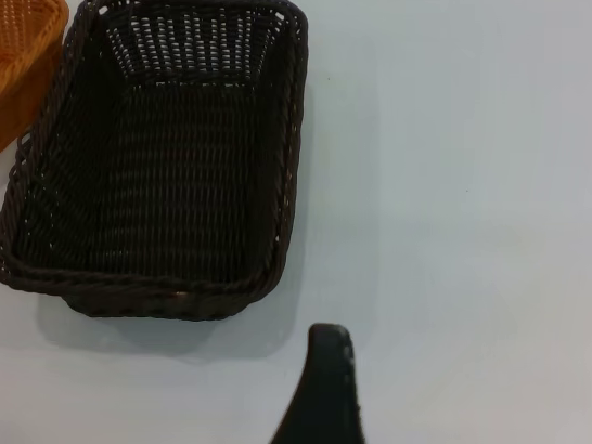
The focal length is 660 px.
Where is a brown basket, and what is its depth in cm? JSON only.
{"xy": [150, 200], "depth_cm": 56.8}
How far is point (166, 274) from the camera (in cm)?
52.6
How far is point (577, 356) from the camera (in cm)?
12.5
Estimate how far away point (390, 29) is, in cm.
68.2
